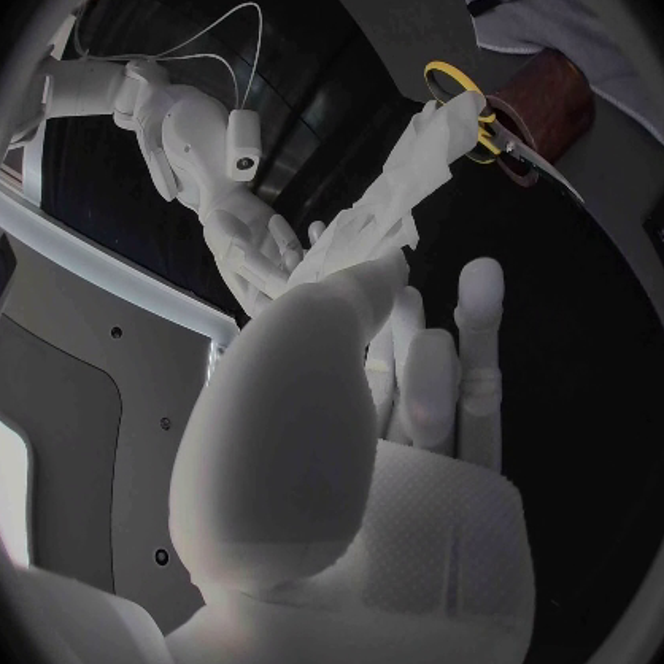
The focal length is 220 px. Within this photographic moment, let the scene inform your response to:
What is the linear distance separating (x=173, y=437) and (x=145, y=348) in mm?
422

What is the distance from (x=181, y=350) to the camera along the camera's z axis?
1091mm

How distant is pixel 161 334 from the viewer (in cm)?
103.1

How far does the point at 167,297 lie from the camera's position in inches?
44.51

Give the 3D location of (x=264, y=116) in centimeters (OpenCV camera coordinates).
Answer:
(-32.6, -82.1, 82.0)

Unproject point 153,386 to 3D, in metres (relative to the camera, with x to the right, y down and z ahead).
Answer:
(-0.942, 0.225, 0.908)

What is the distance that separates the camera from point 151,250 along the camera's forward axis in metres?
1.018

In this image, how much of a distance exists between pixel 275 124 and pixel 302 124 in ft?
0.437

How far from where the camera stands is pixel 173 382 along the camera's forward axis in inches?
39.11

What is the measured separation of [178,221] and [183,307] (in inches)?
16.93

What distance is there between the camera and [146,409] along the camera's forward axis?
84.9cm

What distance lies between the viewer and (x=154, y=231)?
0.957m

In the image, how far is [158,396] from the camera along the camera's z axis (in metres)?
0.909

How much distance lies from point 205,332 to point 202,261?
1.167 feet

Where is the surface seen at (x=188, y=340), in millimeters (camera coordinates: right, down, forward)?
(-860, 38, 1142)

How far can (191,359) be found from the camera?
1.114 metres
